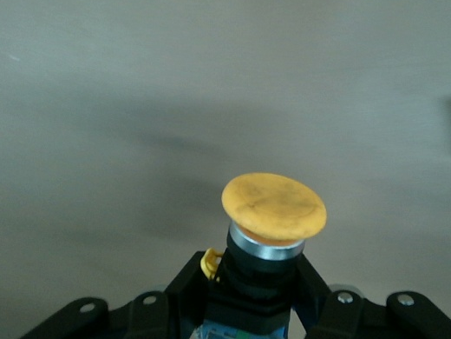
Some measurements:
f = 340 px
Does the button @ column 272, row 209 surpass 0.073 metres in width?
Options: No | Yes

No

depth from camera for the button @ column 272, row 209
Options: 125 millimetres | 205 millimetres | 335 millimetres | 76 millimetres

125 millimetres

